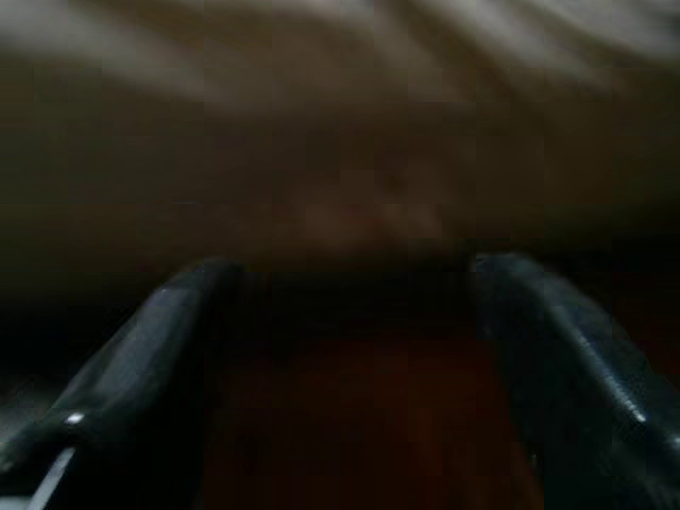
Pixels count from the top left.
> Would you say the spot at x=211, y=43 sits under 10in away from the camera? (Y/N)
Y
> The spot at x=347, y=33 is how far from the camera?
From where the picture was taken, the spot at x=347, y=33 is about 6.8in away.
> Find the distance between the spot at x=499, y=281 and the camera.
The distance between the camera and the spot at x=499, y=281 comes out to 3.4in.
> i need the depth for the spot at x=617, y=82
The camera sees the spot at x=617, y=82 at a depth of 8.2in.
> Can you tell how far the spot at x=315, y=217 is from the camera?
Looking through the camera, the spot at x=315, y=217 is about 9.4in away.
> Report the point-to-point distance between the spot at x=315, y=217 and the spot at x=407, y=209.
In the real scene, the spot at x=315, y=217 and the spot at x=407, y=209 are separated by 2.2in, point to point.
